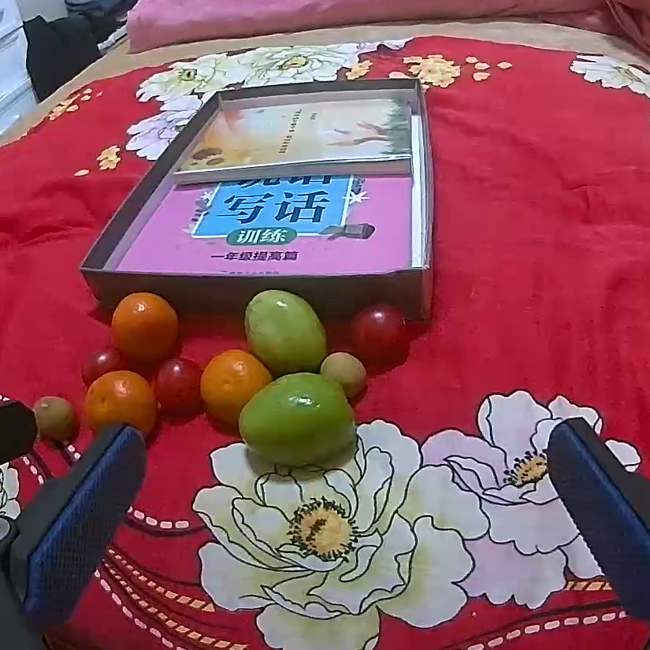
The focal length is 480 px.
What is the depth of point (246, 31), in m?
0.778
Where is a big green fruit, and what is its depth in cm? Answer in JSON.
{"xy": [298, 418], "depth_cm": 20.7}
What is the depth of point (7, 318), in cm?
30.4
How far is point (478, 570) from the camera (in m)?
0.169
